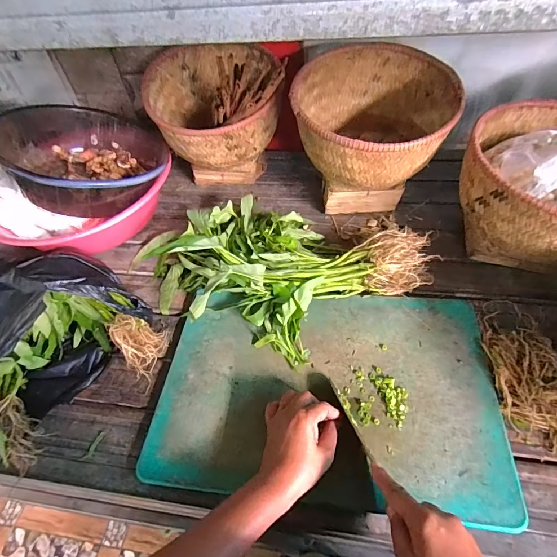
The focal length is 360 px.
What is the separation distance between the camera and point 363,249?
0.581 m

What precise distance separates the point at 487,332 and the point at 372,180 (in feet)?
0.947

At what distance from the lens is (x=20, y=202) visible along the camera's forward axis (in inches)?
25.93

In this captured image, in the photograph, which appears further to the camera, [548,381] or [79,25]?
[548,381]

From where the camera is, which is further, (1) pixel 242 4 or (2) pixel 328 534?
(2) pixel 328 534

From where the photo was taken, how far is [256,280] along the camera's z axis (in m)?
0.563

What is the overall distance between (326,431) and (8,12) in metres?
0.491

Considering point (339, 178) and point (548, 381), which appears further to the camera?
point (339, 178)

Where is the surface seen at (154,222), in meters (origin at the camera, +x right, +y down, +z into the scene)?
(-0.261, -0.116, 0.746)

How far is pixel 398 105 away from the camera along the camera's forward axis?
0.692 meters

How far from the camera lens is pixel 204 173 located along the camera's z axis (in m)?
0.795

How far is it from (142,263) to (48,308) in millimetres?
182

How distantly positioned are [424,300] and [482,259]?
135mm

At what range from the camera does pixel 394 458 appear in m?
0.425

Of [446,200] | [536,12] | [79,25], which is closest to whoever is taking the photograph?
[536,12]

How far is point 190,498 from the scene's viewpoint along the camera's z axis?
1.406 ft

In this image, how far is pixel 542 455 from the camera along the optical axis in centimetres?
42.7

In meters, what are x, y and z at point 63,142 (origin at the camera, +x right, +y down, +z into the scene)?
(-0.436, -0.276, 0.723)

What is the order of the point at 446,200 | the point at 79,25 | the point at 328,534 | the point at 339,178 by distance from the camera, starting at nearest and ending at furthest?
the point at 79,25
the point at 328,534
the point at 339,178
the point at 446,200

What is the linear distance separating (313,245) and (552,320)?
15.40 inches

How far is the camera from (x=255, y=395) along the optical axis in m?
0.484

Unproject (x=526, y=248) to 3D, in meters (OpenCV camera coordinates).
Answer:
(0.359, -0.044, 0.515)

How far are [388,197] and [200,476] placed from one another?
0.566 metres
